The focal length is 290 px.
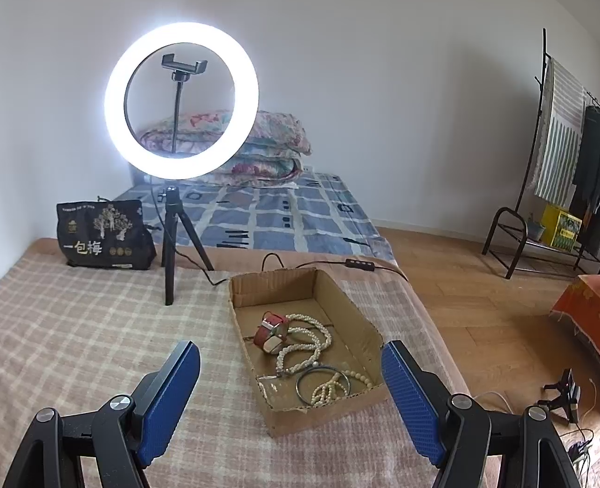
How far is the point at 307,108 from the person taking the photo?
4.981 feet

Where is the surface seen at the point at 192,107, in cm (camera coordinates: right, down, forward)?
(-61.1, -80.5, 145.4)

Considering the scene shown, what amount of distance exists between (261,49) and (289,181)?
851 millimetres

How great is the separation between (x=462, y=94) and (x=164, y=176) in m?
1.833

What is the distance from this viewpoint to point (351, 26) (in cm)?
128.2

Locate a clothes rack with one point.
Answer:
[520,242]

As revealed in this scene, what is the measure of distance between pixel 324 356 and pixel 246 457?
0.626 ft

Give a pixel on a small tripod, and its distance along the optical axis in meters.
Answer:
[179, 102], 0.377 meters

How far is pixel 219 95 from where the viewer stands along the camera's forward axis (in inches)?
56.48

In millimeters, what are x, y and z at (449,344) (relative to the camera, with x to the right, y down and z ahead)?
(553, 356, 902)

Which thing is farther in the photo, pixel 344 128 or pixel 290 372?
pixel 344 128

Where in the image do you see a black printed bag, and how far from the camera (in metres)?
(102, 235), 0.499 metres

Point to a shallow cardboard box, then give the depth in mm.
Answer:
(329, 417), 283 mm

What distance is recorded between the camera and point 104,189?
0.907 meters

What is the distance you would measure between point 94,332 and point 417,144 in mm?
1813

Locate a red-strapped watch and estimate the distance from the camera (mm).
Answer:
[270,329], 363 mm

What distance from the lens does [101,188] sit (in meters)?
0.885

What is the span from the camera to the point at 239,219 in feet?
2.905

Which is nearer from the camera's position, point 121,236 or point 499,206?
point 121,236

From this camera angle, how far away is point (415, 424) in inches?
2.92

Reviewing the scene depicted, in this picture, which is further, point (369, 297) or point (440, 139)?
point (440, 139)

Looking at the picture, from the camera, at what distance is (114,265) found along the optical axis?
0.516 m
